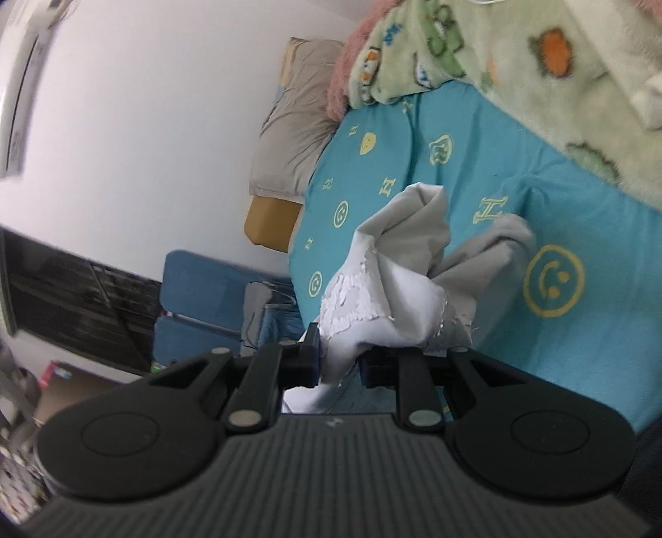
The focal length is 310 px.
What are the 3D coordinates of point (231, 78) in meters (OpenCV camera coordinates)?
(-0.456, -0.786, 1.122)

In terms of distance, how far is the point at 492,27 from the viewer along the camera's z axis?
26.5cm

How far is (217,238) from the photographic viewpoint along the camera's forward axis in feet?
4.753

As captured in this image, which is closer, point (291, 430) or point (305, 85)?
point (291, 430)

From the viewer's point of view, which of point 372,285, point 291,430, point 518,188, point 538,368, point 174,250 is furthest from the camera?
point 174,250

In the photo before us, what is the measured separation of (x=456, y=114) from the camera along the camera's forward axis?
44.9 cm

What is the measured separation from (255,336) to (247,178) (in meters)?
0.703

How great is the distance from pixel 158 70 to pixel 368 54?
40.15 inches

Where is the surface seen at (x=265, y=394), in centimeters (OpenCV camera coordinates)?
(-1.7, 3.2, 6.6)

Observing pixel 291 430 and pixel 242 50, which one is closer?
pixel 291 430

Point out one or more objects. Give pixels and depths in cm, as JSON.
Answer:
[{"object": "sheet", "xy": [587, 331], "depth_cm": 19.0}, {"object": "blue chair", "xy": [198, 298], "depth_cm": 148.6}]

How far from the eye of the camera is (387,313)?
10.0 cm

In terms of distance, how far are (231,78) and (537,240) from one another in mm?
1324

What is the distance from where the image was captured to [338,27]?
1105 mm

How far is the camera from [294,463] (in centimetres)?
4.5

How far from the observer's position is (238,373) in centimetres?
8.4

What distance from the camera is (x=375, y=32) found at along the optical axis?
0.587 meters

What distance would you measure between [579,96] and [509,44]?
0.114 m
